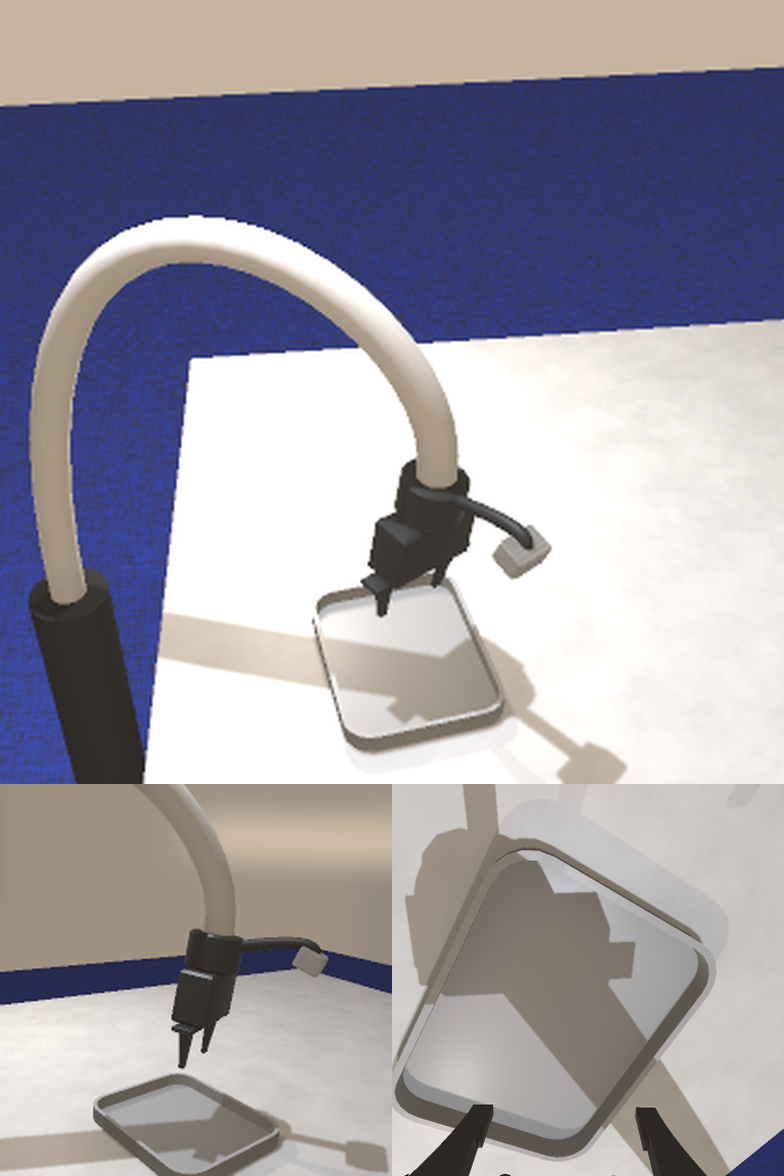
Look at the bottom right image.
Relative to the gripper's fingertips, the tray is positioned one centimetre left, one centimetre up and ten centimetres forward.
